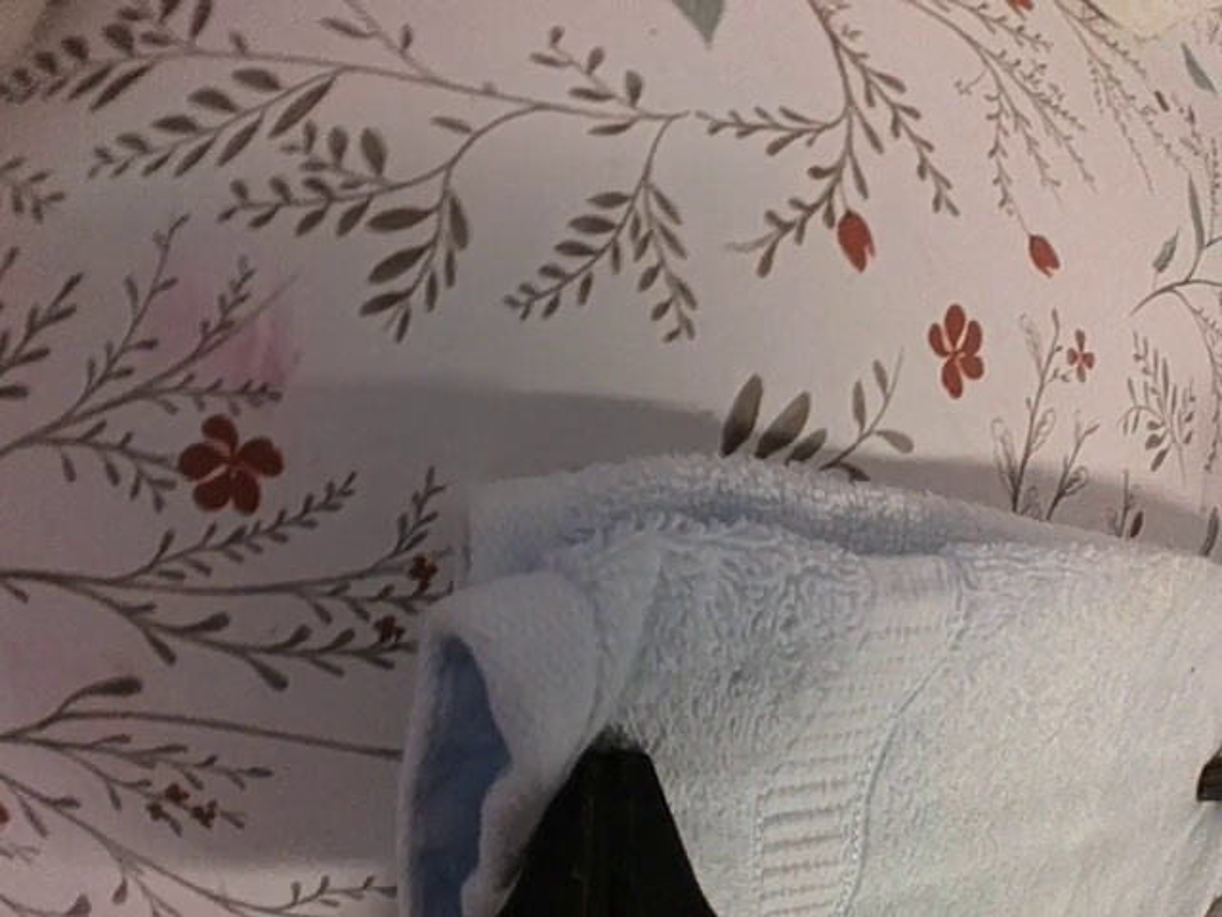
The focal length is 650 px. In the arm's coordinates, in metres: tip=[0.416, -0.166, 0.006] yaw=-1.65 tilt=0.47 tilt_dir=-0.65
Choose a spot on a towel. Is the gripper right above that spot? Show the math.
Towel: at (902, 702)
Where the gripper would land: (598, 761)
Gap right in the image: about 0.055 m
Gap up in the image: about 0.005 m
Image right, in the arm's axes = (cos(yaw), sin(yaw)) = (cos(-1.65), sin(-1.65)) = (-0.079, -0.997)
Image up, in the arm's axes = (-sin(yaw), cos(yaw)) = (0.997, -0.079)
Move = gap right * image right + gap up * image up = 0.055 * (-0.079, -0.997) + 0.005 * (0.997, -0.079) = (0.001, -0.055) m
Target = tip + move = (0.416, -0.166) + (0.001, -0.055) = (0.417, -0.221) m
Length of the move = sqrt(0.001^2 + (-0.055)^2) = 0.055 m
Lined up (within 0.02 m)? 0.055 >= 0.02, so no
